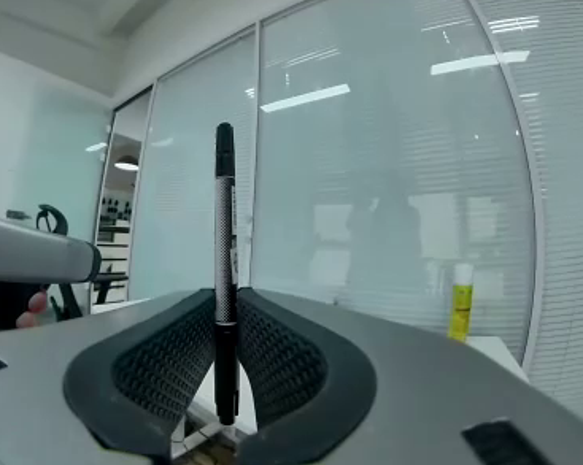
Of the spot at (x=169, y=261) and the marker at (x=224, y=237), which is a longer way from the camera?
spot at (x=169, y=261)

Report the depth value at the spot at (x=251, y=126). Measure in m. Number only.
1.115

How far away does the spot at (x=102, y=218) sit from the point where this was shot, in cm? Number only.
200.4

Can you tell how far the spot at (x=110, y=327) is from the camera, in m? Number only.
0.069

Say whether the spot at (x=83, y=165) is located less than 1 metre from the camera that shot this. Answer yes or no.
no

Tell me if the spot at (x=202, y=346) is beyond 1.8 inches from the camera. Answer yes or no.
yes

